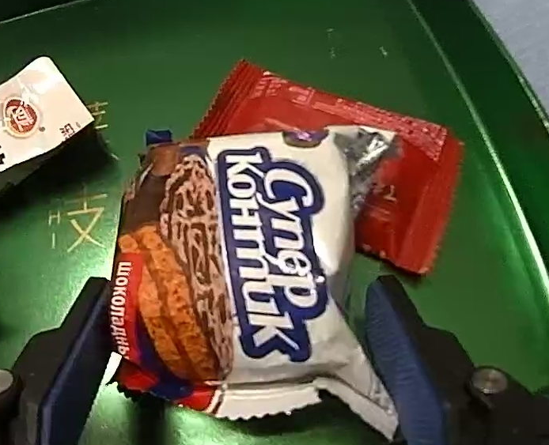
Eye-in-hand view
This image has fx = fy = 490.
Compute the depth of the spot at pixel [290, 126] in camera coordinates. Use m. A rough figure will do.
I'd estimate 0.16 meters.
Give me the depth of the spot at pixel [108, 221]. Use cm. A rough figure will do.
16 centimeters, roughly.
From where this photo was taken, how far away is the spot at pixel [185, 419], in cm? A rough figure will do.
Maybe 13 centimeters.
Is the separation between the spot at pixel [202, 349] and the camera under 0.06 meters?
No.
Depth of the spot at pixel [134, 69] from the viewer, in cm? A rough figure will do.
Somewhere near 19 centimeters.
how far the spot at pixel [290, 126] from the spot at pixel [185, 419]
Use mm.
Approximately 96 millimeters.
